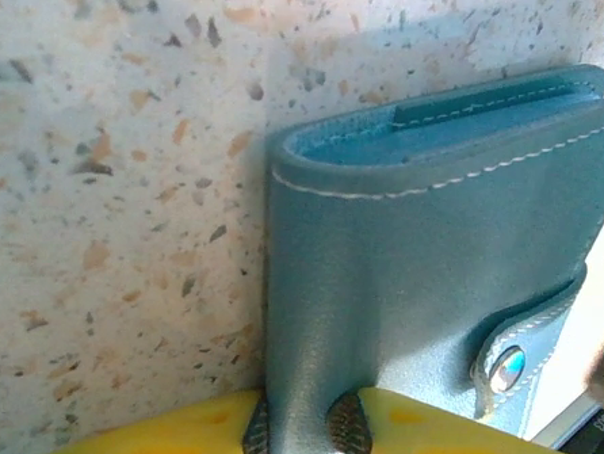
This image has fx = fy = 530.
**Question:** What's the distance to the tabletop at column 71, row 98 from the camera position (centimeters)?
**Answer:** 5 cm.

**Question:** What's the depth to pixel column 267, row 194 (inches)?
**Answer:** 3 in.

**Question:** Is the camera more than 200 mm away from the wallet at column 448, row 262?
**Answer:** No.

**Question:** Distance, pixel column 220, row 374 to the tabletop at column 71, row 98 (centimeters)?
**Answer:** 5 cm.

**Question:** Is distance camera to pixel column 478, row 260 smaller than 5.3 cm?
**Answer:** No.

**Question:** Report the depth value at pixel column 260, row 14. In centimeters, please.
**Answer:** 6 cm.

